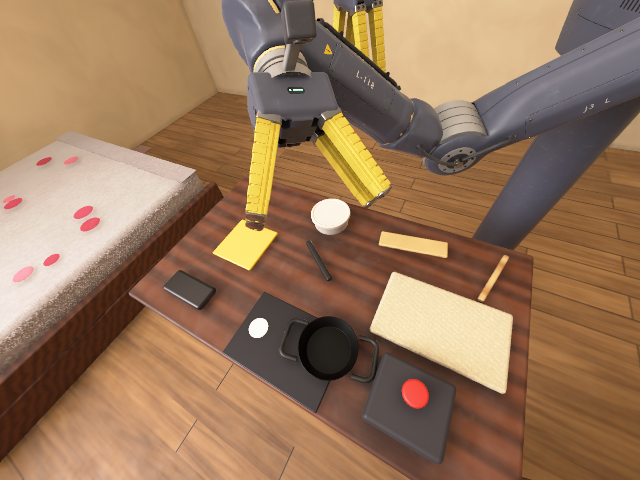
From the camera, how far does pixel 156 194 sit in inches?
57.71

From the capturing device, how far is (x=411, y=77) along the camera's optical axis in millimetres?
2163

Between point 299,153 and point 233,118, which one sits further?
point 233,118

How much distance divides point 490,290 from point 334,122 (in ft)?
1.613

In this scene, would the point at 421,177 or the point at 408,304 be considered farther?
the point at 421,177

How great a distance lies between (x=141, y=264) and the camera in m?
1.390

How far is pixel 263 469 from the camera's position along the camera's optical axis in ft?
3.275

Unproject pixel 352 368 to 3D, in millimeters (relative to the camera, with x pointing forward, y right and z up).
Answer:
(466, 61, -242)

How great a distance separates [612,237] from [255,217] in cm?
214.3

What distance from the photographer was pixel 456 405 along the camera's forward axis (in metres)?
0.416

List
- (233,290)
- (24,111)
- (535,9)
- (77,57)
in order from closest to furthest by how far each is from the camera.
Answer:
(233,290) < (535,9) < (24,111) < (77,57)

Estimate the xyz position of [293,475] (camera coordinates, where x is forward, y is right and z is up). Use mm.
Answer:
(978, -105, -931)

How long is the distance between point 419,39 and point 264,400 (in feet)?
8.738

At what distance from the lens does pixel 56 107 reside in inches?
81.66

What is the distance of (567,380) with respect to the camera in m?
1.065

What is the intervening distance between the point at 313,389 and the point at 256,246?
363 mm

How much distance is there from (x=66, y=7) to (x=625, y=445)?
421.0cm

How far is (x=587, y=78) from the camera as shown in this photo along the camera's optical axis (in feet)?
1.068

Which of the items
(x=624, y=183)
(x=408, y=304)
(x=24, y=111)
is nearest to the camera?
(x=408, y=304)

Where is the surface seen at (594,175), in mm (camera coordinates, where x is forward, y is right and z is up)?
(1740, 1931, 454)

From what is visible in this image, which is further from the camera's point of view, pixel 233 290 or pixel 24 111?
pixel 24 111

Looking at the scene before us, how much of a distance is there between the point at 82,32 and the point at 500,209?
10.850 feet

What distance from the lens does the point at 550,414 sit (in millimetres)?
1004
